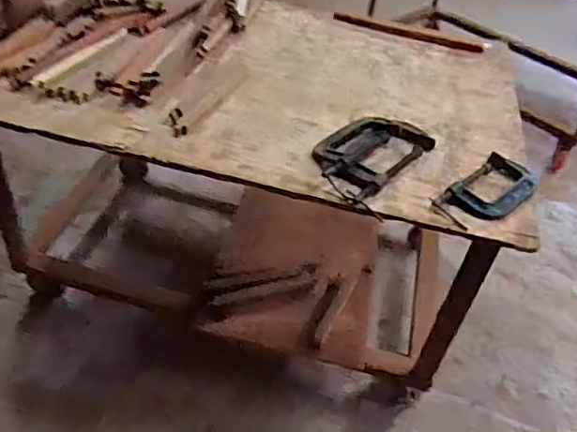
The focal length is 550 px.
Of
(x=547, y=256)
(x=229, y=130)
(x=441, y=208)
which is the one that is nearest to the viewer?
(x=441, y=208)

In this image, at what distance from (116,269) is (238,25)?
0.88m

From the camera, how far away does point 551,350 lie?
5.960ft

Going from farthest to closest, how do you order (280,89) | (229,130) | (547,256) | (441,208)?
1. (547,256)
2. (280,89)
3. (229,130)
4. (441,208)

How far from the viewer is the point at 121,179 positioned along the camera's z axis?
84.80 inches

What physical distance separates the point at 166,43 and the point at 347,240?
0.75m

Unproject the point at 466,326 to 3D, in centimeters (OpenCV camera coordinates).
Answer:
(54.8, 34.1, 172.6)

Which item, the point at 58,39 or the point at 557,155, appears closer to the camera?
the point at 58,39

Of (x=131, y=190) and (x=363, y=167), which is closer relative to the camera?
(x=363, y=167)

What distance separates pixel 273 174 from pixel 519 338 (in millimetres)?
1095

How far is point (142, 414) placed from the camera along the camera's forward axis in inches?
57.69

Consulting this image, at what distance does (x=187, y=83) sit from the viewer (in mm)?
1265

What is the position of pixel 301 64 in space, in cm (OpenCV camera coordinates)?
(3.3, -38.9, 140.8)

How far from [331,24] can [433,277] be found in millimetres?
801

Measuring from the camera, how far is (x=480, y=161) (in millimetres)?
1145

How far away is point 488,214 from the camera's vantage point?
104.0cm

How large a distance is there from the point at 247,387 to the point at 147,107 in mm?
835

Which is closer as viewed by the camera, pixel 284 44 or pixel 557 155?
pixel 284 44

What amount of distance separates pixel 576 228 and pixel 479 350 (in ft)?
3.22

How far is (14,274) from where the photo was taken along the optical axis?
5.353ft

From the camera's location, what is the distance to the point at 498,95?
4.434 feet

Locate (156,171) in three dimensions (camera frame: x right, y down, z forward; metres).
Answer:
(-0.527, -0.176, 2.167)

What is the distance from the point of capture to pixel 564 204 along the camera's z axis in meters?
2.42
